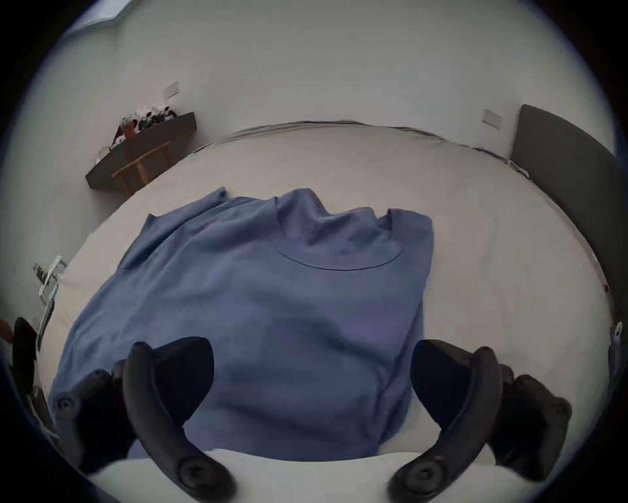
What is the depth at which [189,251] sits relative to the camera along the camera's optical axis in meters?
0.171

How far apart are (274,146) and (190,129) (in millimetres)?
940

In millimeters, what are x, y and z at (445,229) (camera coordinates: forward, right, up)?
(202, 172, 29)

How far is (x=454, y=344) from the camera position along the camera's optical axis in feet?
0.344

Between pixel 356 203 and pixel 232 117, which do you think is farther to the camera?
pixel 232 117

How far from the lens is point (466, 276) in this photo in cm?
14.8

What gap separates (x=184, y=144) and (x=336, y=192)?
1.339 metres

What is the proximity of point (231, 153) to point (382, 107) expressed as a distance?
33.47 inches

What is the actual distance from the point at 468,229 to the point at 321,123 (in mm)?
971

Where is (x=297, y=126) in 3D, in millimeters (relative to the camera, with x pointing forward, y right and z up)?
(826, -89, 656)

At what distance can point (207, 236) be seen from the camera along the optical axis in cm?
18.3

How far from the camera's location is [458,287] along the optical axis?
14.1cm

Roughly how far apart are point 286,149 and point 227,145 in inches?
15.40

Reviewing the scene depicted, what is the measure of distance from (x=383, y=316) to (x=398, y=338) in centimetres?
1.9

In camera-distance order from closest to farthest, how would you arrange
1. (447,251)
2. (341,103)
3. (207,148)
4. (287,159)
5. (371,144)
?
(447,251)
(287,159)
(371,144)
(207,148)
(341,103)

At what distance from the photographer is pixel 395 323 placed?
0.113 metres

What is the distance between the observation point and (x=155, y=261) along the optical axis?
0.167 metres

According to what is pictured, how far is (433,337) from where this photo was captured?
111 millimetres

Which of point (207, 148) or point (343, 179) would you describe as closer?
point (343, 179)

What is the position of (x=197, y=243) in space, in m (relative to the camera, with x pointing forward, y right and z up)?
(0.177, -0.127, 0.009)

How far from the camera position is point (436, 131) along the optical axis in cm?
80.2

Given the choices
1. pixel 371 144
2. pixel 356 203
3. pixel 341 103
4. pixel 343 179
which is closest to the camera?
pixel 356 203

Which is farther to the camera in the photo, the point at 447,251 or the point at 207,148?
the point at 207,148
